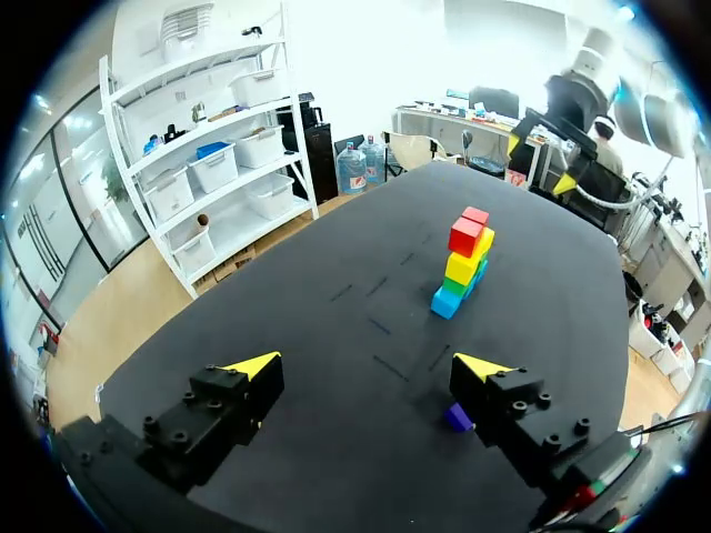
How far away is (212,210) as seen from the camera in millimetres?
1521

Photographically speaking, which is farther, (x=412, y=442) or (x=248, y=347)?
(x=248, y=347)

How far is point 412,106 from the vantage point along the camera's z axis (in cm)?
212.7

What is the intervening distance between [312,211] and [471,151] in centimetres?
217.1

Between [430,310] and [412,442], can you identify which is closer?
[412,442]

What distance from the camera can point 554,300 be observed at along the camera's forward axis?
11.56 inches

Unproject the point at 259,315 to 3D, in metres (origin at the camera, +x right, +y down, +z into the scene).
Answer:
(-0.155, 0.065, 0.312)

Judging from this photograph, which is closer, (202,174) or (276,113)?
(202,174)

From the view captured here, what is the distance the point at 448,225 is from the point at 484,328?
235 mm

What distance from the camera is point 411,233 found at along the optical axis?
428mm

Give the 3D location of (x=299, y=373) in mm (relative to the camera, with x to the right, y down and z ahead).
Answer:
(-79, 121, 251)

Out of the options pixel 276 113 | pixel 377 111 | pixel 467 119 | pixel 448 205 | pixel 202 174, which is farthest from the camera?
pixel 377 111

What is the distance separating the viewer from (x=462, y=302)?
310 mm

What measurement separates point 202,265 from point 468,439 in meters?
1.608

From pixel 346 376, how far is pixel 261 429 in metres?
0.120

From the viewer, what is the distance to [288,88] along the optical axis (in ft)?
3.519

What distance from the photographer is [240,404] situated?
0.063 m

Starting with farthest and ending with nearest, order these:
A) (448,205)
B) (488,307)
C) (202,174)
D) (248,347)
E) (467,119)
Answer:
(467,119) > (202,174) > (448,205) > (488,307) > (248,347)

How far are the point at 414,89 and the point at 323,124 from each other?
1689mm

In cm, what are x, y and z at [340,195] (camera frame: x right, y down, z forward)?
(-23.5, -69.7, 207.9)

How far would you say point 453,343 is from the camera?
26.7 centimetres

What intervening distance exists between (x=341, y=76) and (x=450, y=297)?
7.742 feet

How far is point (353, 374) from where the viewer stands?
249 mm
